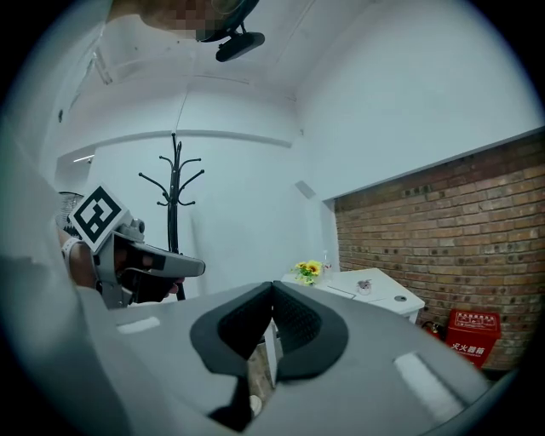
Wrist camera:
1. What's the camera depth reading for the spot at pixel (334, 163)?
About 109.6 centimeters.
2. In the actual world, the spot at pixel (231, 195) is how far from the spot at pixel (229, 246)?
Roughly 44.3 centimeters.
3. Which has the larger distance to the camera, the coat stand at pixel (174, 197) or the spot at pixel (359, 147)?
The spot at pixel (359, 147) is more distant.
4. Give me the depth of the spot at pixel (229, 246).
Depth: 103.4 centimeters.
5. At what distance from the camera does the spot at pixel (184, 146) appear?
Somewhere near 98.2 centimeters.
